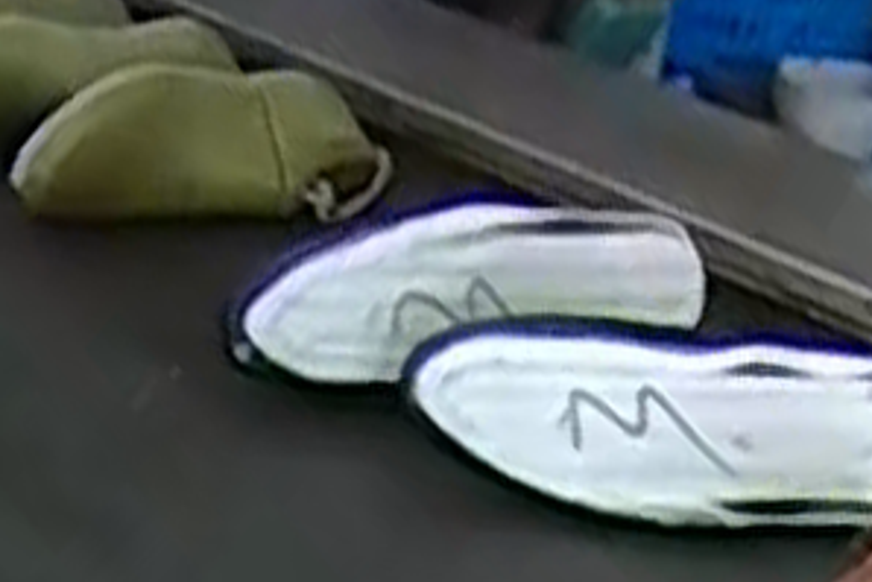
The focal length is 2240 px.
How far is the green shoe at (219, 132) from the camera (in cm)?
131.3
